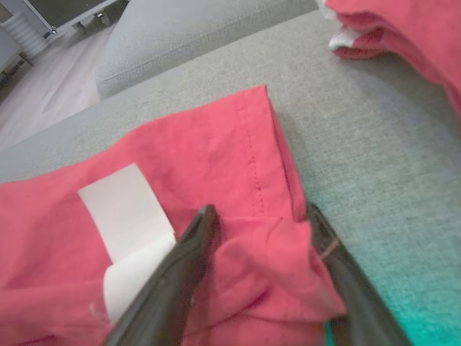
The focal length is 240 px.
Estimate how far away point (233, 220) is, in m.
0.096
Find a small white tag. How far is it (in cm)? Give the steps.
Pixel: (131, 221)
Edges: (106, 247), (173, 231)
Span in pixels = sqrt((173 - 106)^2 + (247 - 231)^2) = 69 px
Real span: about 2.8 cm
Distance = focal length * real span / span in pixels = 240 * 2.8 / 69 = 9.7 cm
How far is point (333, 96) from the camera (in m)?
0.128
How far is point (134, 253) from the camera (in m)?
0.093
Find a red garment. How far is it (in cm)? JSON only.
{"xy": [221, 160], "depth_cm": 10.9}
